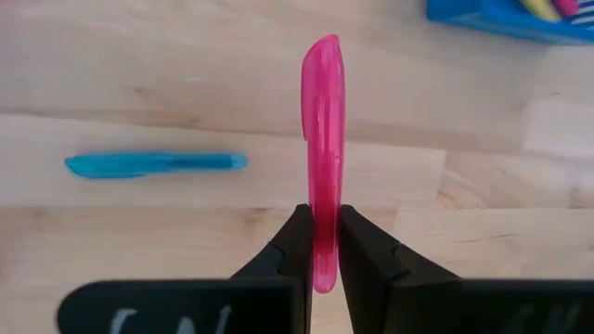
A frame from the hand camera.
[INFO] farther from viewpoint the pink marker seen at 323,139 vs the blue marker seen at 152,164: the blue marker
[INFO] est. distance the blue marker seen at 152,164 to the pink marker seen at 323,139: 11 cm
